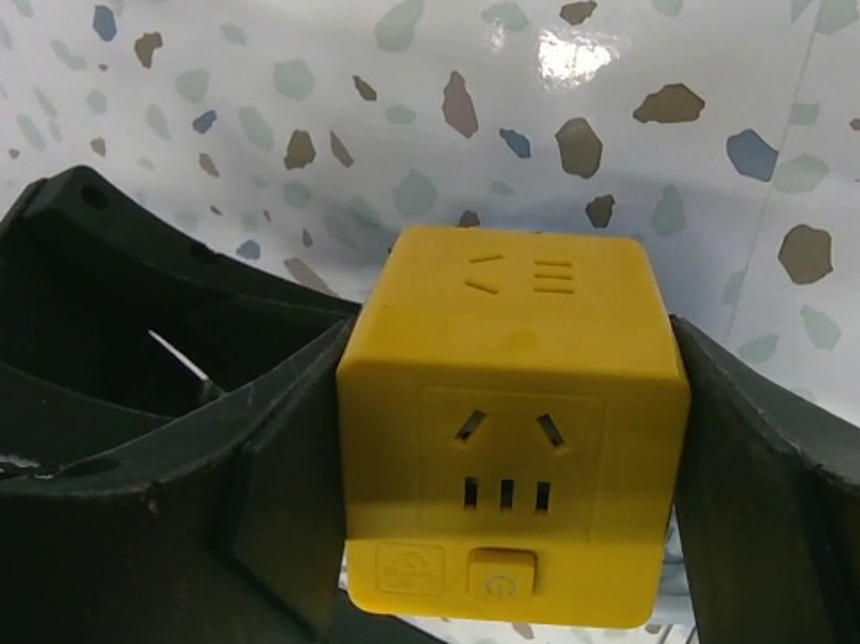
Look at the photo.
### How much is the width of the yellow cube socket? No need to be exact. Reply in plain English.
The yellow cube socket measures 6 centimeters across.

